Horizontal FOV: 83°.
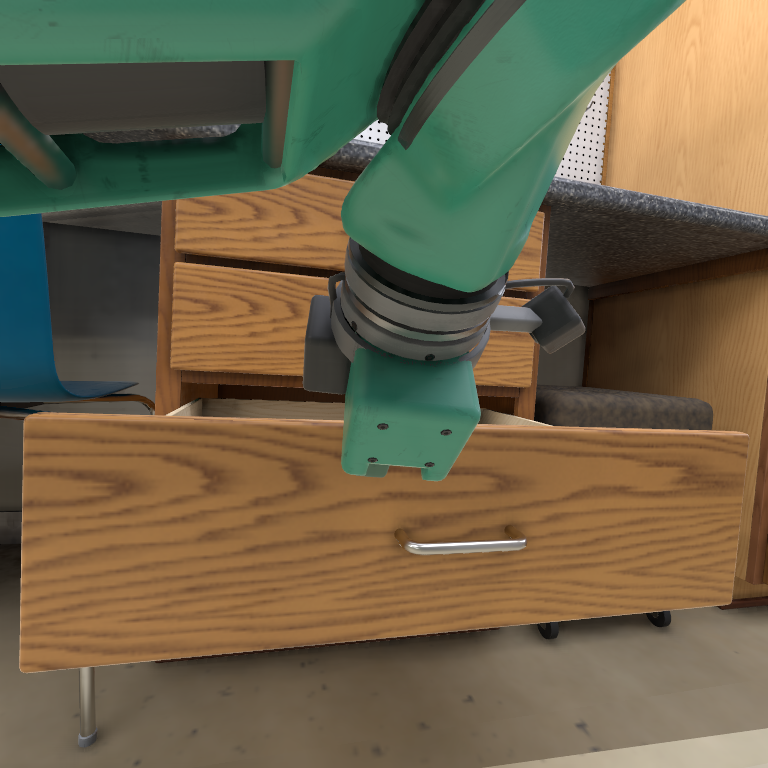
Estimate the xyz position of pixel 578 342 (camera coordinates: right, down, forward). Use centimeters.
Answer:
(69.3, -14.8, 153.0)

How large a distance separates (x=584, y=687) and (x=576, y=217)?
864mm

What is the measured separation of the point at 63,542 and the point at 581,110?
1.185 ft

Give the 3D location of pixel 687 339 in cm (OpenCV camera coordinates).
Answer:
(81.7, -12.0, 115.7)

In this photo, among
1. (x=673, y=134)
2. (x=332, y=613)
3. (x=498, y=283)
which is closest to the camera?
(x=498, y=283)

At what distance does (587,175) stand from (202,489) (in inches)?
64.12

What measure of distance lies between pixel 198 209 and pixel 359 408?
0.613 m

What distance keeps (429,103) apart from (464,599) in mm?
360

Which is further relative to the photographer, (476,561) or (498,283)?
(476,561)

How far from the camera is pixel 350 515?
32.8 centimetres

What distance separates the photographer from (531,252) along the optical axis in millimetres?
768

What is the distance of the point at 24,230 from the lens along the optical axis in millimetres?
540

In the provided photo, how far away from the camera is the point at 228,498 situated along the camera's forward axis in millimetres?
306

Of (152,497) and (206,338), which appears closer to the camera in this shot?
(152,497)

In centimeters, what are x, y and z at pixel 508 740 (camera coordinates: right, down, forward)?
(18.5, 53.0, 63.9)

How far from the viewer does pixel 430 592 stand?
34.9cm

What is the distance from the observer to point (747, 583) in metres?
1.066

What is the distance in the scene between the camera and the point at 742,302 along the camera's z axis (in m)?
1.023

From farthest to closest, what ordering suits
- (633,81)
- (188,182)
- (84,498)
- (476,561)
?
1. (633,81)
2. (476,561)
3. (84,498)
4. (188,182)

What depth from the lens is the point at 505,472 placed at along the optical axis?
35.8cm

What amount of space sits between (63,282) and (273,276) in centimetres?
83.9

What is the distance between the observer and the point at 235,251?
65.1cm

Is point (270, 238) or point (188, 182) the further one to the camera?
point (270, 238)
